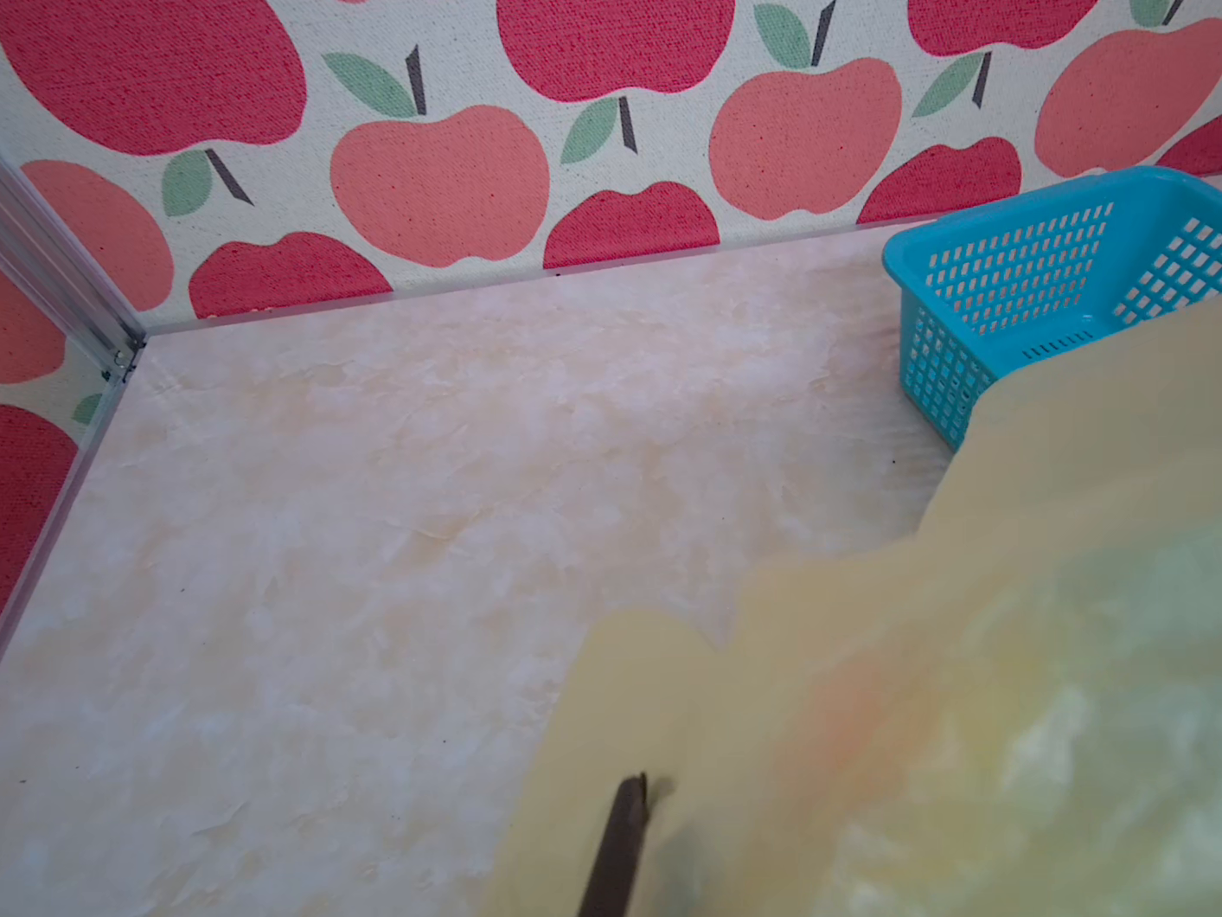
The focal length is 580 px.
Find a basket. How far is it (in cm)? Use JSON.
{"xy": [1043, 262], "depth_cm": 45.8}
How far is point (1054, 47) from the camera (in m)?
0.54
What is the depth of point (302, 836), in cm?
30.1
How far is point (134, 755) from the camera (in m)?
0.33
